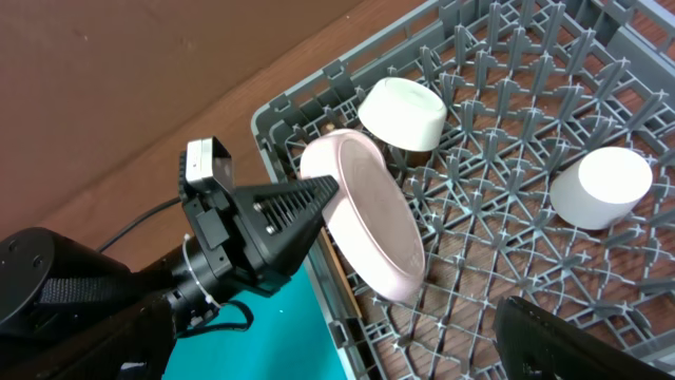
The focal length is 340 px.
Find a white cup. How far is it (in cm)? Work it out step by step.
Location: (604, 189)
Opposite edges: (581, 158), (623, 216)
Span in the image = √((623 - 581)² + (216 - 158)²) = 72 px
True span ≈ 7.2 cm
Depth = focal length · true span / span in the image = 340 · 7.2 / 72 = 34.0 cm
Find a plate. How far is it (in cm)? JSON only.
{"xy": [368, 215], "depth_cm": 29.9}
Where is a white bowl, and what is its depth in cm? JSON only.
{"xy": [402, 114], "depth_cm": 41.5}
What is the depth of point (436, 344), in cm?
42.2
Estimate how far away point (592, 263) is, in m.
0.39
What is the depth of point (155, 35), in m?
0.55
